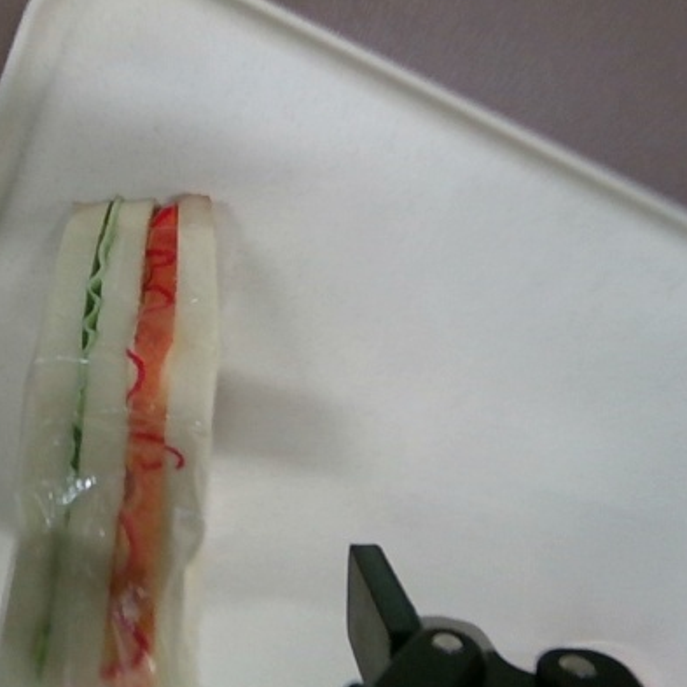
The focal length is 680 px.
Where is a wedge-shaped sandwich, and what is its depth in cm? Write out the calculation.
Position in the image: (116, 436)
Edges: (22, 443), (211, 454)
Apparent size = sqrt((211 - 22)^2 + (454 - 443)^2) = 189 px
Real size ≈ 4.9 cm
Distance = focal length * real size / apparent size = 680 * 4.9 / 189 = 17.6 cm
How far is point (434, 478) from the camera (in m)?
0.256
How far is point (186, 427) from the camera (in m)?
0.183
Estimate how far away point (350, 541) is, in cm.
26.2
